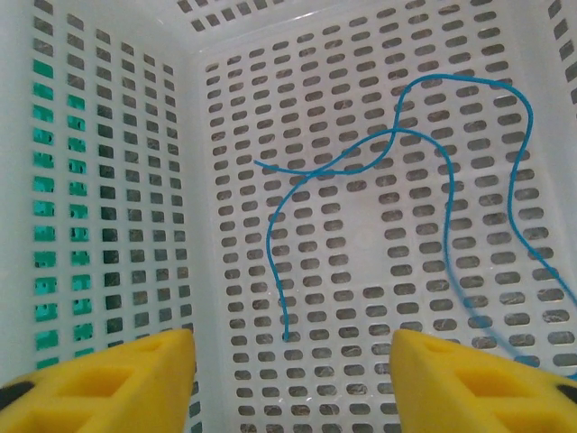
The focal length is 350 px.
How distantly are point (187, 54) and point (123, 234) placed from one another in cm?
12.4

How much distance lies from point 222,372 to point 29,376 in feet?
0.478

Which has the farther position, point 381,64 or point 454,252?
point 381,64

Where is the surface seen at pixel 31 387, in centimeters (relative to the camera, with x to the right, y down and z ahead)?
(-4.7, 3.1, 6.3)

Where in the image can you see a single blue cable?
(395, 132)

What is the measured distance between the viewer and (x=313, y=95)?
0.205m

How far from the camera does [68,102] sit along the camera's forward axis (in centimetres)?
16.0

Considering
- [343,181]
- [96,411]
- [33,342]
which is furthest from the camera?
[343,181]

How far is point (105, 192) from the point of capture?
0.551 feet

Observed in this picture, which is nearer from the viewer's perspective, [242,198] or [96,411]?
[96,411]

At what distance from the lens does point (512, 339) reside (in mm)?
161

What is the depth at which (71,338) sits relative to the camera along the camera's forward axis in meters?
0.143

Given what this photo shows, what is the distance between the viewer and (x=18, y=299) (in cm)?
13.0

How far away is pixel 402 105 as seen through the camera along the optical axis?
18.9cm

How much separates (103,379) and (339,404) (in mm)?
141

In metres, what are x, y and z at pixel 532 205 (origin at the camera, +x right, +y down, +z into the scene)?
(0.114, -0.004, 0.165)

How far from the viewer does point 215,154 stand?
219 millimetres

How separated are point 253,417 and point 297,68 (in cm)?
20.1
